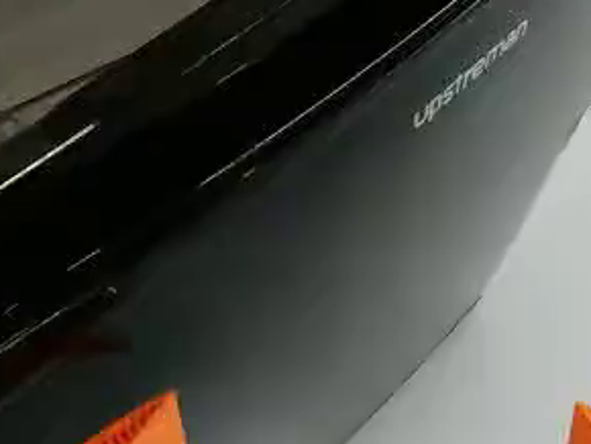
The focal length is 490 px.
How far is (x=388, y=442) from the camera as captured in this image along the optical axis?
767mm

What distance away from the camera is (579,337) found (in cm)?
83.6

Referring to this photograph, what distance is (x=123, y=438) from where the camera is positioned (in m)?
0.153

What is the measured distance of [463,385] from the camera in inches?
31.73

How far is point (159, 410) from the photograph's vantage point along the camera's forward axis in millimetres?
168

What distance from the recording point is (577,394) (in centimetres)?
78.2

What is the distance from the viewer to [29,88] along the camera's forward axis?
1.048 feet

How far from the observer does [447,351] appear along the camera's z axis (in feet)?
2.797
